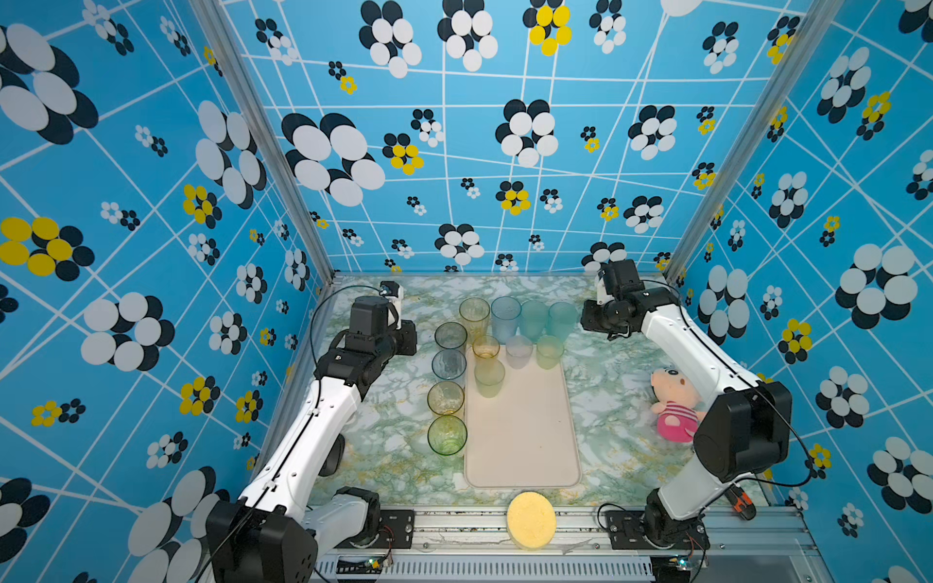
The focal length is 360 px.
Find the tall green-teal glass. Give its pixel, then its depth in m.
(558, 323), 0.990 m
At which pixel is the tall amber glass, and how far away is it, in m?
(475, 320), 0.933 m
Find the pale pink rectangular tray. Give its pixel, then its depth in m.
(514, 443), 0.858 m
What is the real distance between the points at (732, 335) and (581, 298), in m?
0.417
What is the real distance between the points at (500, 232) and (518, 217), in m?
0.078
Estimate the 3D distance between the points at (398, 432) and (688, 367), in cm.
66.0
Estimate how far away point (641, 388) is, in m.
0.965
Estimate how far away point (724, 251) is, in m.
1.008
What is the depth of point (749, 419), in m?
0.448
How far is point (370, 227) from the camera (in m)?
1.123
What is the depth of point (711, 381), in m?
0.486
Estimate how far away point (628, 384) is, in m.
0.967
